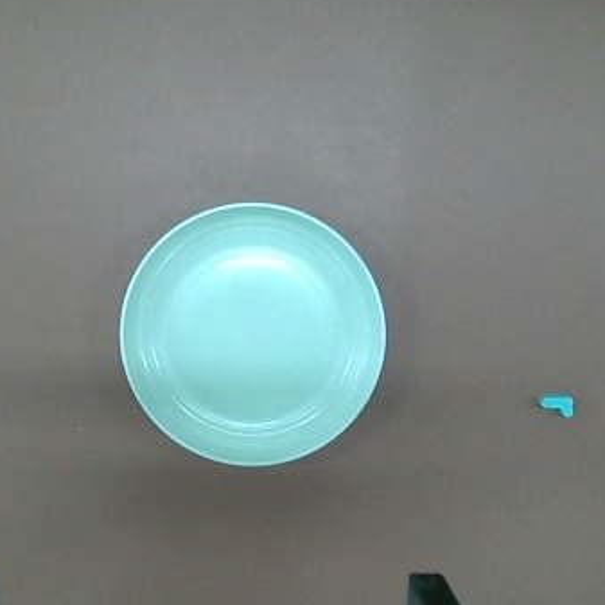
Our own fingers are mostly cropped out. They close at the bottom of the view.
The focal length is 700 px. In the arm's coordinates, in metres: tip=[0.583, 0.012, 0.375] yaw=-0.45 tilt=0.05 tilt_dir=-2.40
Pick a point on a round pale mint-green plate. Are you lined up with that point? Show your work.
Round pale mint-green plate: pixel (252, 331)
Going straight down, the gripper lands at: (244, 339)
Offset right in the picture ~ 0.006 m
Offset up in the picture ~ 0.006 m
Picture right, in the arm's axes = (cos(yaw), sin(yaw)) = (cos(-0.45), sin(-0.45)) = (0.900, -0.435)
Picture up, in the arm's axes = (-sin(yaw), cos(yaw)) = (0.435, 0.900)
Move = offset right * picture right + offset up * picture up = 0.006 * (0.900, -0.435) + 0.006 * (0.435, 0.900) = (0.008, 0.003) m
Goal = tip + move = (0.583, 0.012) + (0.008, 0.003) = (0.591, 0.015) m
Length of the move = sqrt(0.008**2 + 0.003**2) = 0.009 m
Lined up (within 0.02 m)? 0.009 < 0.02, so yes
